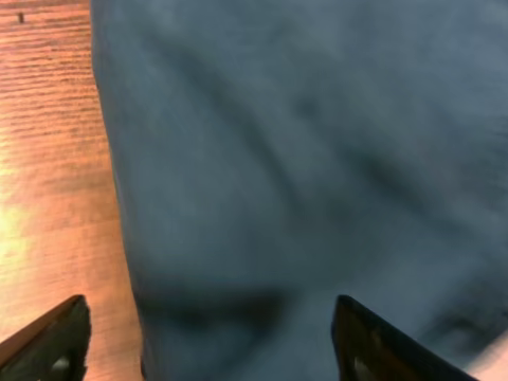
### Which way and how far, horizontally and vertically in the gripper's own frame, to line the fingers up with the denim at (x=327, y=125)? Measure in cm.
right: 4.9 centimetres, up: 3.3 centimetres

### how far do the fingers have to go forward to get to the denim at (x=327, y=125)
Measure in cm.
7.4 centimetres

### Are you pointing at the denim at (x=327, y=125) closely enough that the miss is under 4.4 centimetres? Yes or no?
no

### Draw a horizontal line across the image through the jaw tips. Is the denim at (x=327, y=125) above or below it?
above

